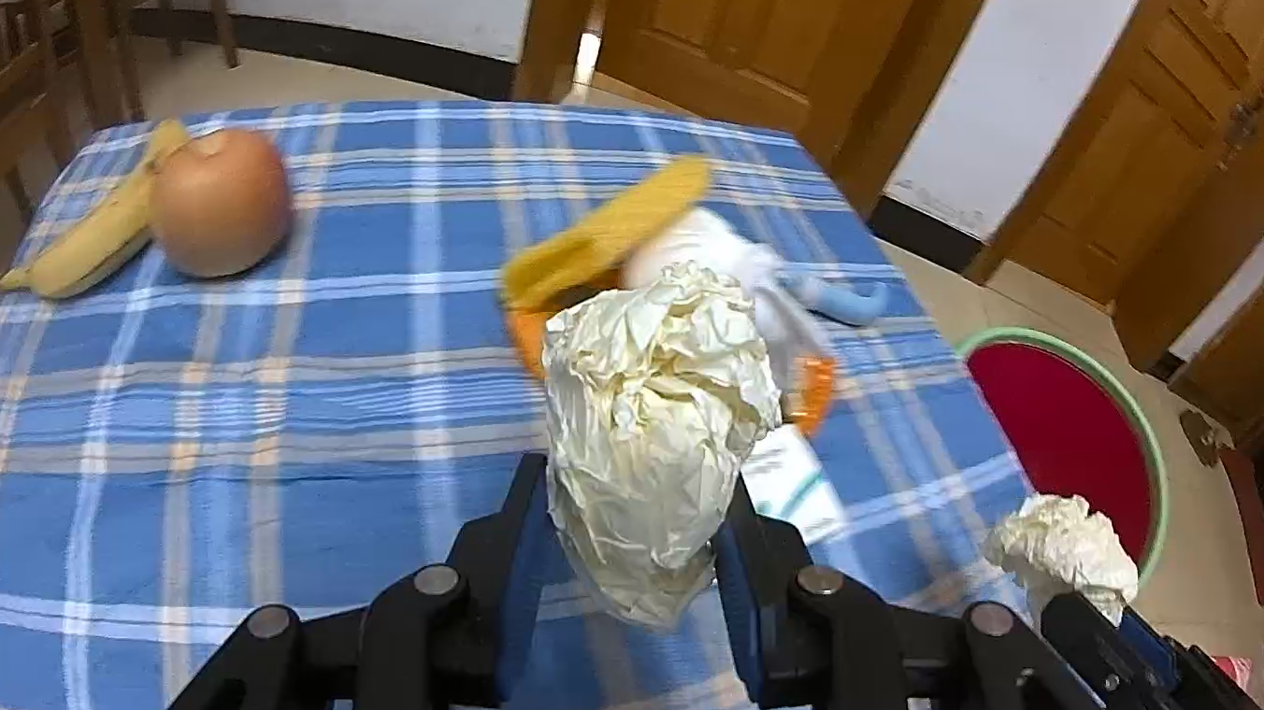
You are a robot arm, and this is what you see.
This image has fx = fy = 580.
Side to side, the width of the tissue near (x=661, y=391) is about 1.5 inches.
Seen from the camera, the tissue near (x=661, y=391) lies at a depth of 4.0 inches.
